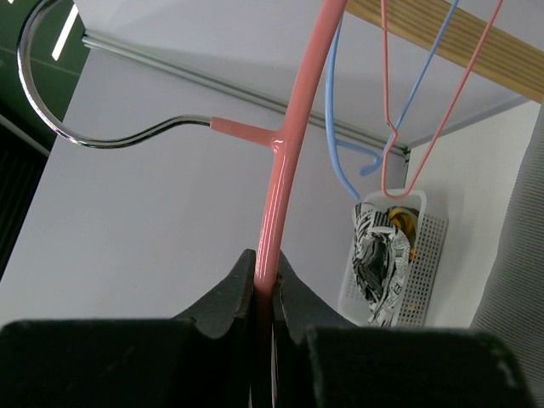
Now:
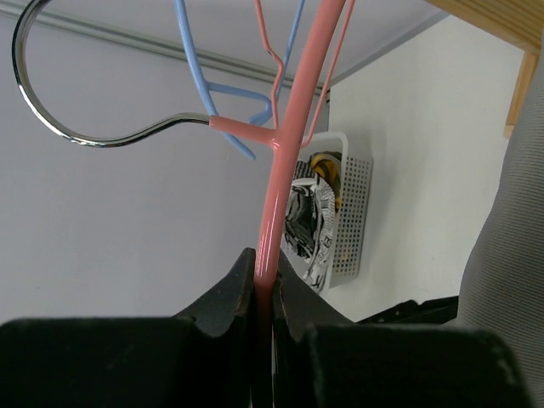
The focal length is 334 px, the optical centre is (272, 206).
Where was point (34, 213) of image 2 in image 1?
[145, 224]
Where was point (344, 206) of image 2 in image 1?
[417, 258]
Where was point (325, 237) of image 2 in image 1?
[396, 284]
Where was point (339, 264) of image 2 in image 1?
[405, 314]
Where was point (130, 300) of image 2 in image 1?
hidden
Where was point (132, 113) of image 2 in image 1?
[234, 152]
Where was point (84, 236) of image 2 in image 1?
[179, 250]
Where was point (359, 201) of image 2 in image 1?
[432, 256]
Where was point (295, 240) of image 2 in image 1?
[365, 283]
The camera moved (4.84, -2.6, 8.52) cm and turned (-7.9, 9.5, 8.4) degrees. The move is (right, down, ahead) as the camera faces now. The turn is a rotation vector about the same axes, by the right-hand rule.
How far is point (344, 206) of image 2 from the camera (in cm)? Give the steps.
Same point in image 1: (417, 258)
Lens distortion: small
With the camera's turn undone = (417, 258) rotated by (7.9, -9.5, -8.4) degrees = (357, 194)
Disparity in x = 357 − 344 = 13 px
Pixels from centre = 357 − 272 = 85 px
Depth = (focal length × move right − pixels from centre × move ahead) / disparity = (334 × 4.84 − 85 × 8.52) / 13 = (1616.56 − 724.2) / 13 = 892.36 / 13 = 68.6 cm
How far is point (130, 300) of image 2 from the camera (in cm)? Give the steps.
Same point in image 1: hidden, so can't triangulate
Depth by eye ≈ 77.2 cm
